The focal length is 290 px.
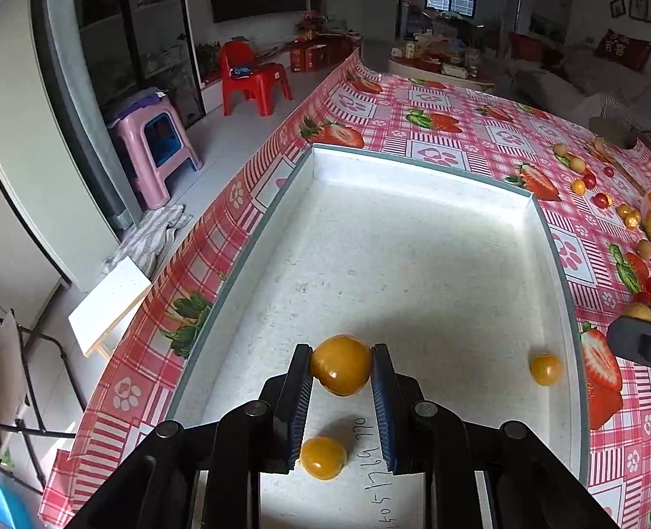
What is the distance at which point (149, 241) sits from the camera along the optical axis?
1.025 m

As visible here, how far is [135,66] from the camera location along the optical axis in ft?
3.431

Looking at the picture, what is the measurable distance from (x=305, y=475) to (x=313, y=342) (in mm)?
75

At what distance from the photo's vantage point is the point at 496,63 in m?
2.963

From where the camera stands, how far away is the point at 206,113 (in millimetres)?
1739

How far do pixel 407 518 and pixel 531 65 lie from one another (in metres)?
3.659

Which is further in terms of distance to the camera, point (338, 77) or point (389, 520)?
point (338, 77)

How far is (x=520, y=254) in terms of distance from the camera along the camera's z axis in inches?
8.15

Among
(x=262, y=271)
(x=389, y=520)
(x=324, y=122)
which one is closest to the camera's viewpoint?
(x=389, y=520)

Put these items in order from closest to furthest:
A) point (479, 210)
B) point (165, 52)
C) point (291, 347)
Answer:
point (291, 347), point (479, 210), point (165, 52)

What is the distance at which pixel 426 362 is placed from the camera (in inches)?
6.07

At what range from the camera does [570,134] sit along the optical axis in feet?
1.398

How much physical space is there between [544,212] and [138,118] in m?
1.322

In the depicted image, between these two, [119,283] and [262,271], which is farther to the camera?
[119,283]

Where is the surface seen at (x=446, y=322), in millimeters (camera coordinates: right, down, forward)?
(75, 36, 170)

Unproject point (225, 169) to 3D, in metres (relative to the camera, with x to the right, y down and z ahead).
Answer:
(-0.490, -0.462, 1.329)

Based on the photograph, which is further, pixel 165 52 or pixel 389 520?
pixel 165 52

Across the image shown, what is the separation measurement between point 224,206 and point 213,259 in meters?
0.038

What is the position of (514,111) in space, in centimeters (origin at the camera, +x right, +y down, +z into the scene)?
(38.0, -32.1, 45.6)

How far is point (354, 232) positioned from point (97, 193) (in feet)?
3.848

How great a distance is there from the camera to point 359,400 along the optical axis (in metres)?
0.142

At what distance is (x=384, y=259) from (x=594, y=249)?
0.791ft

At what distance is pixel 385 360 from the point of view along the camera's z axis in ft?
0.339
